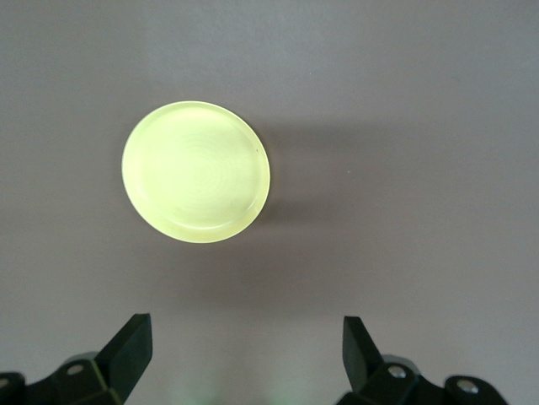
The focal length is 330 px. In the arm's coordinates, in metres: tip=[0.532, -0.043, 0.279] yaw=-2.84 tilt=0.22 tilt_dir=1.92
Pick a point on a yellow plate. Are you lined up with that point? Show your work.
Yellow plate: pixel (196, 172)
Where the gripper would land: (258, 179)
Error right in the picture ≈ -0.081 m
Error up in the picture ≈ 0.010 m
Picture right, in the arm's axes = (cos(yaw), sin(yaw)) = (cos(-2.84), sin(-2.84)) = (-0.955, -0.297)
Picture up, in the arm's axes = (-sin(yaw), cos(yaw)) = (0.297, -0.955)
Move = error right × picture right + error up × picture up = -0.081 × (-0.955, -0.297) + 0.010 × (0.297, -0.955) = (0.080, 0.015) m
Goal = tip + move = (0.532, -0.043) + (0.080, 0.015) = (0.612, -0.028) m
Distance to move = √(0.080² + 0.015²) = 0.081 m
Lined up (within 0.02 m)? 0.081 ≥ 0.02, so no
